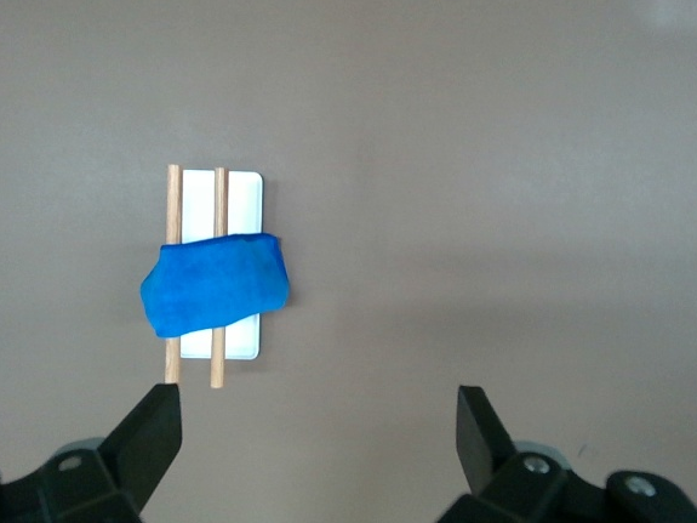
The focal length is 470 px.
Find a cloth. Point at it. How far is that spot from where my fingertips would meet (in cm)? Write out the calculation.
Where the fingertips would meet: pixel (318, 414), depth ≈ 16.4 cm
Cloth: pixel (213, 283), depth ≈ 49.1 cm
Ahead = object depth - fingertip depth = 49.1 - 16.4 = 32.7 cm
Right of the fingertips ≈ -13.0 cm
Down from the fingertips ≈ -1.4 cm
Straight-line distance = √(ahead² + right² + down²) = √(32.7² + (-13.0)² + (-1.4)²) = 35.2 cm
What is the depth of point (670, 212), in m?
0.633
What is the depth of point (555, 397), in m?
0.640
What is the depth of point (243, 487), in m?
0.627
